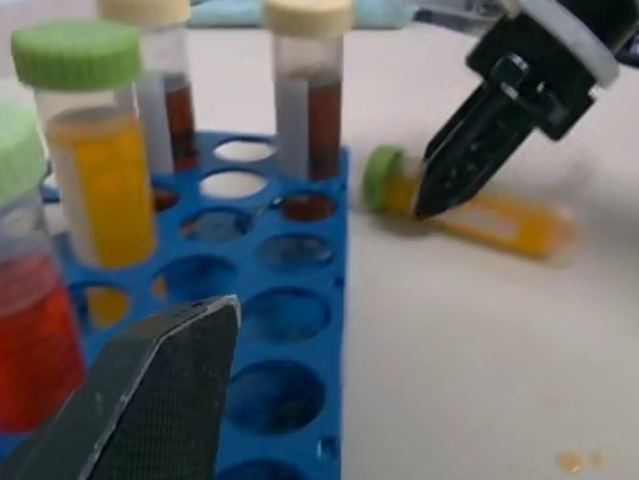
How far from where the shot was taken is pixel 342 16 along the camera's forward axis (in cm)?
25.1

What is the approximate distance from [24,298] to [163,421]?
0.310ft

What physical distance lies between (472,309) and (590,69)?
120 millimetres

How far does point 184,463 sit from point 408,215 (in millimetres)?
265

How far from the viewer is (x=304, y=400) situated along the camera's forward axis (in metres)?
0.181

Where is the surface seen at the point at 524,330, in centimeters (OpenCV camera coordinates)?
(8.5, 3.8, 25.5)

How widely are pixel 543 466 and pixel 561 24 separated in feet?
0.608

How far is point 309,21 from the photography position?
0.810 feet

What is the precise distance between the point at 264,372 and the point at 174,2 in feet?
0.492

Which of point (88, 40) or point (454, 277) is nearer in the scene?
point (88, 40)

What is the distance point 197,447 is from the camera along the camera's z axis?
0.084 meters

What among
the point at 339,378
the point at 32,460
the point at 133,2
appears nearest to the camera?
the point at 32,460

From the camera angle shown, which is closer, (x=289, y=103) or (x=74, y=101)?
(x=74, y=101)

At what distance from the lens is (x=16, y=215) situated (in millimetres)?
145

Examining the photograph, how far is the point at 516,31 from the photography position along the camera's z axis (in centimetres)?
28.0

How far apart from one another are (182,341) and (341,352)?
0.110 m

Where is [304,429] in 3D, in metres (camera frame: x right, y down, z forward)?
(-0.004, 0.049, 0.163)

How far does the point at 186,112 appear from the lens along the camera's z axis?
11.00 inches

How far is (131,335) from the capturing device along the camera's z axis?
82 millimetres

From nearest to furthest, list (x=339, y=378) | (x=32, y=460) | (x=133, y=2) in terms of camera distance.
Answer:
(x=32, y=460) → (x=339, y=378) → (x=133, y=2)

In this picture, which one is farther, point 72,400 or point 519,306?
point 519,306

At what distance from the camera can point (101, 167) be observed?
20.8 centimetres

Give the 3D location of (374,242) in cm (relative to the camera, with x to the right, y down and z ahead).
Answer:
(2.7, 0.1, 31.3)
